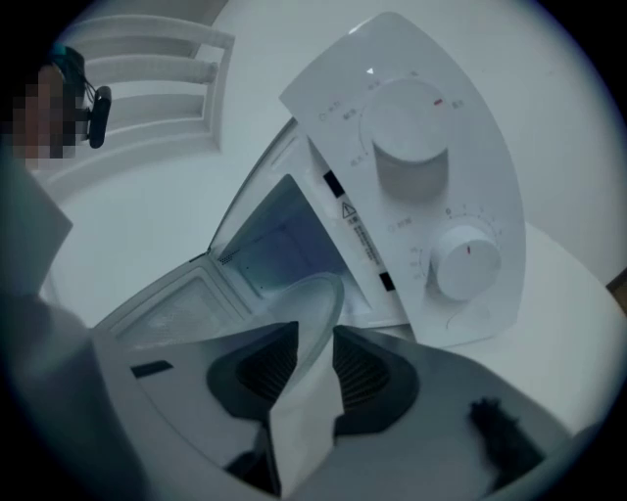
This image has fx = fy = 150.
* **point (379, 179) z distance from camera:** 3 inches.
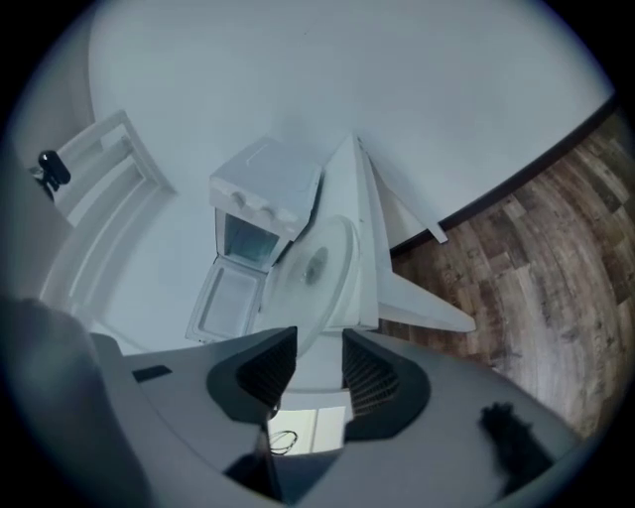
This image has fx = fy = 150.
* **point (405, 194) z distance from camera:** 23 inches.
